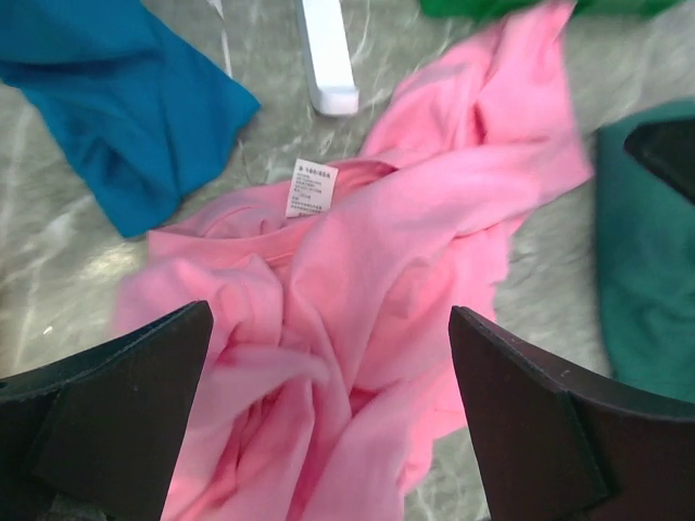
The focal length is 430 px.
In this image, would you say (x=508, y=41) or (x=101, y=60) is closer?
(x=101, y=60)

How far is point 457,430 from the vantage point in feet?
1.098

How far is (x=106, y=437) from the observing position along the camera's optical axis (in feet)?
0.286

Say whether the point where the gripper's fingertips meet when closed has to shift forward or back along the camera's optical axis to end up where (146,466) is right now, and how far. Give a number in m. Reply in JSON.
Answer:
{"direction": "back", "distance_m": 0.045}

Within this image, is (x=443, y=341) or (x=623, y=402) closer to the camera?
(x=623, y=402)

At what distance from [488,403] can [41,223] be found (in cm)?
25.8

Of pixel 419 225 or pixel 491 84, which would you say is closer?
pixel 419 225

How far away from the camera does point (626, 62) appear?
467 mm

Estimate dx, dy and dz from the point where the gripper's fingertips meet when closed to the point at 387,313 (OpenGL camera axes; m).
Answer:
(0.030, -0.012, -0.103)

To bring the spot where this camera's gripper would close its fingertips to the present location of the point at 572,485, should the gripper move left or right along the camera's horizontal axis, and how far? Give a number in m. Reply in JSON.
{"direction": "right", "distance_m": 0.043}

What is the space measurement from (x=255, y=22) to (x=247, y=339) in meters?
0.230

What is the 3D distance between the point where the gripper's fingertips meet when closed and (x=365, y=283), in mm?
88

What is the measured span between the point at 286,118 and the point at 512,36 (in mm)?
217

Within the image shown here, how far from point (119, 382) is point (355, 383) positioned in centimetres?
17.9

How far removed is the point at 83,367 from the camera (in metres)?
0.087

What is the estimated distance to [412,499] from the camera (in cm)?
31.4

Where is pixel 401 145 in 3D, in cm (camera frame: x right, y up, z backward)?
(4.1, 8.6, -31.1)

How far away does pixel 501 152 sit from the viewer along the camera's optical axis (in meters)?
0.290

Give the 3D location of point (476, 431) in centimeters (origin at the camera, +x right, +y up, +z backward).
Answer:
(3.7, -4.8, -12.1)

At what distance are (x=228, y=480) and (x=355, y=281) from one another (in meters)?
0.128

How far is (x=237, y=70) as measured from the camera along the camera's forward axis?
0.974ft

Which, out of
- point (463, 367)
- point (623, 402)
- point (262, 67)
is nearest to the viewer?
point (623, 402)

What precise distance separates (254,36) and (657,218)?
393 mm

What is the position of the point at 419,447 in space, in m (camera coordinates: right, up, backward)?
(0.052, -0.131, -0.301)

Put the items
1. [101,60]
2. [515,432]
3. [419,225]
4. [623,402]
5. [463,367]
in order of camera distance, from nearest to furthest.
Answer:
1. [623,402]
2. [515,432]
3. [463,367]
4. [101,60]
5. [419,225]

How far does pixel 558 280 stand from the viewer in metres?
0.393

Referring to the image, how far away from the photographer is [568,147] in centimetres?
41.1
